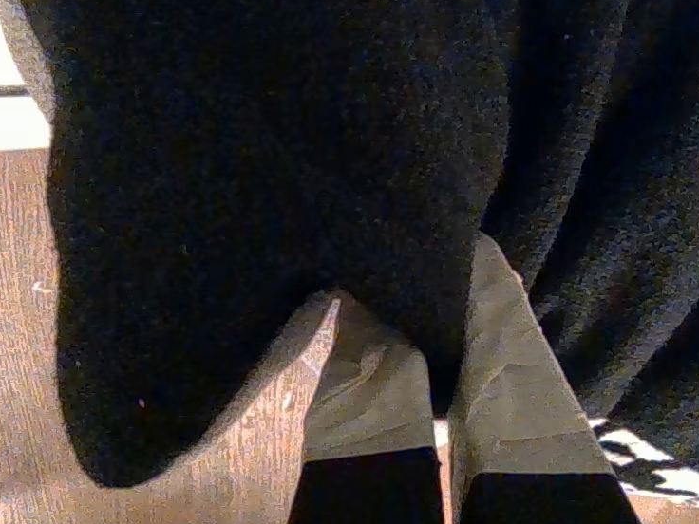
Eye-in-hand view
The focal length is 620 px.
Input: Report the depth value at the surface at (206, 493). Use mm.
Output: 613 millimetres, roughly.
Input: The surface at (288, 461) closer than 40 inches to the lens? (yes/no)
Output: Yes.
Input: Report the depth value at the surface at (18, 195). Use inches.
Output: It's 18.0 inches away.
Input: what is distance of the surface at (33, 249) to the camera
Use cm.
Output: 47.3 centimetres, roughly.
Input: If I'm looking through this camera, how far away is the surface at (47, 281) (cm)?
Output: 48.1 centimetres from the camera.
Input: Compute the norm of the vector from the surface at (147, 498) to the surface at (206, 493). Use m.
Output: roughly 0.060 metres
